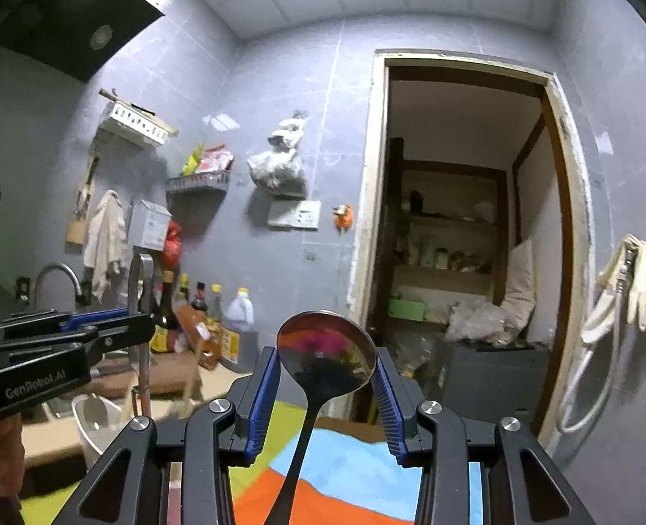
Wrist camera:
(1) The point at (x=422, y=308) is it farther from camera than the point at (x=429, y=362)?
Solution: yep
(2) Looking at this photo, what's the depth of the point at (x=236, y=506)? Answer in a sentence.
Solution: The point at (x=236, y=506) is at a depth of 9.1in.
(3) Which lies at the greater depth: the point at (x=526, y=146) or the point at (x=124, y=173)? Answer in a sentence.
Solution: Between the point at (x=526, y=146) and the point at (x=124, y=173), the greater distance from the camera belongs to the point at (x=526, y=146).
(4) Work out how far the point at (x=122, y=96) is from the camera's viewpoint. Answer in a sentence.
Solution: The photo places the point at (x=122, y=96) at a depth of 25.7in.
